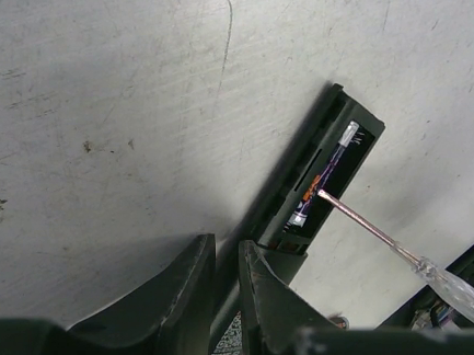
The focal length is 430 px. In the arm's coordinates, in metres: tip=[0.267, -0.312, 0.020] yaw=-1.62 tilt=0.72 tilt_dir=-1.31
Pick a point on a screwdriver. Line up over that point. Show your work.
Screwdriver: pixel (452, 288)
Where the gripper would land: (214, 237)
Gap right in the image ≈ 0.086 m
Gap up in the image ≈ -0.042 m
Image right, in the arm's axes = (cos(yaw), sin(yaw)) = (cos(-1.62), sin(-1.62)) = (-0.049, -0.999)
Image up, in the arm's axes = (-sin(yaw), cos(yaw)) = (0.999, -0.049)
Move = gap right × image right + gap up × image up = 0.086 × (-0.049, -0.999) + (-0.042) × (0.999, -0.049) = (-0.046, -0.084) m
Goal = tip + move = (0.267, -0.312) + (-0.046, -0.084) = (0.221, -0.396) m
Length of the move = √((-0.046)² + (-0.084)²) = 0.096 m
Lined up before the move (within 0.02 m)? 0.096 ≥ 0.02, so no
